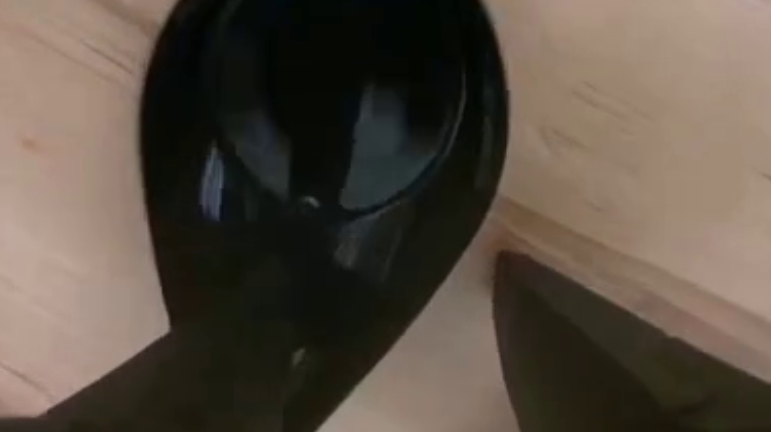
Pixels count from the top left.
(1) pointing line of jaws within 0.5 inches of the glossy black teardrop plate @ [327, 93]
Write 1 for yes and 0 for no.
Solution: 0
